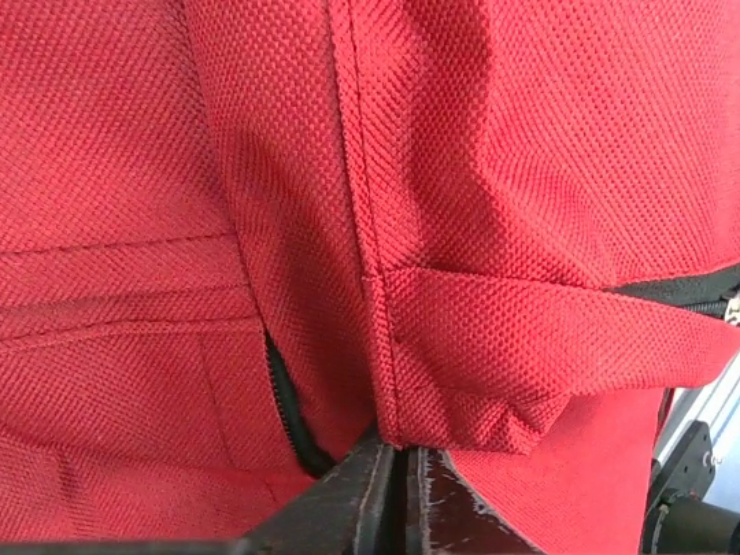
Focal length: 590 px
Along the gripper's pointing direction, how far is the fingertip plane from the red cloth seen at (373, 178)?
10 millimetres
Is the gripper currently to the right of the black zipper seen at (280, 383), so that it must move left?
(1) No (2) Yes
2
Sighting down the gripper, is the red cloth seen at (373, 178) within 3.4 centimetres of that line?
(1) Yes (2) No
2
